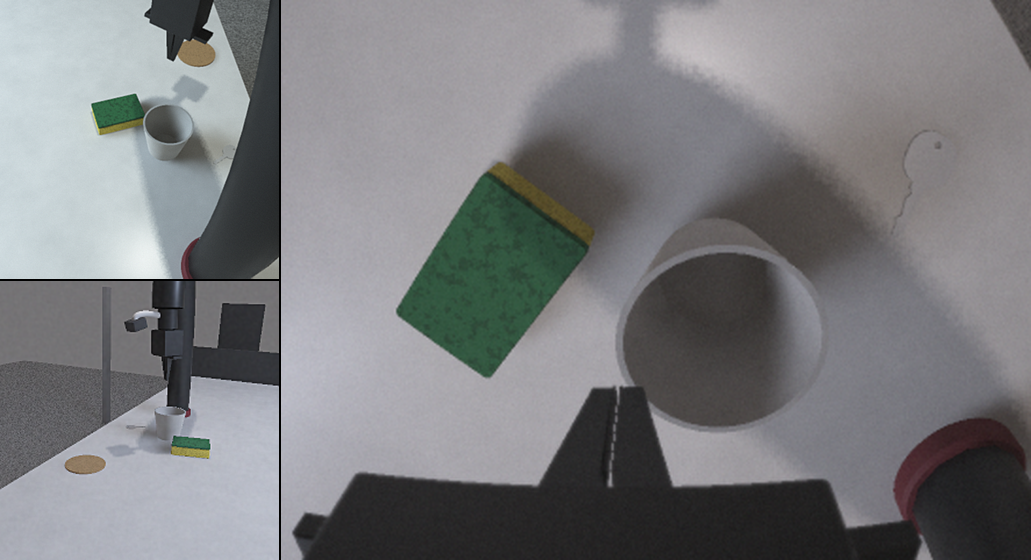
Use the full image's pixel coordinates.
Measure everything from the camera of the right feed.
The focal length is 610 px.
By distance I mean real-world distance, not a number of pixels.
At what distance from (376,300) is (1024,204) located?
36.3 centimetres

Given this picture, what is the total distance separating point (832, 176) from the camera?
0.946 ft

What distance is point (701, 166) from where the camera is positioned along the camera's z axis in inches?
11.37

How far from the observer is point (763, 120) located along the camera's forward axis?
27.9 cm

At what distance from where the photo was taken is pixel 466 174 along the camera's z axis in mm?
293

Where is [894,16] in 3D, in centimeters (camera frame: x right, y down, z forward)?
(11.4, -12.4, 25.6)

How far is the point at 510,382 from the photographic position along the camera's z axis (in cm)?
34.0

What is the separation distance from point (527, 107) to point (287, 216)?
15.8cm

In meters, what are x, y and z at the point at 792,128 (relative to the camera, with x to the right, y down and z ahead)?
(0.065, -0.071, 0.280)

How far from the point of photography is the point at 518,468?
1.198 feet

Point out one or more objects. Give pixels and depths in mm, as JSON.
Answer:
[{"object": "sponge", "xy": [495, 270], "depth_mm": 282}, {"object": "cup", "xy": [722, 331], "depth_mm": 312}]

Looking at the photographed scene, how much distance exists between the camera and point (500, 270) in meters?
0.282

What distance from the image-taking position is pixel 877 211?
29.5 centimetres

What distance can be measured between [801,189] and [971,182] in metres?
0.093
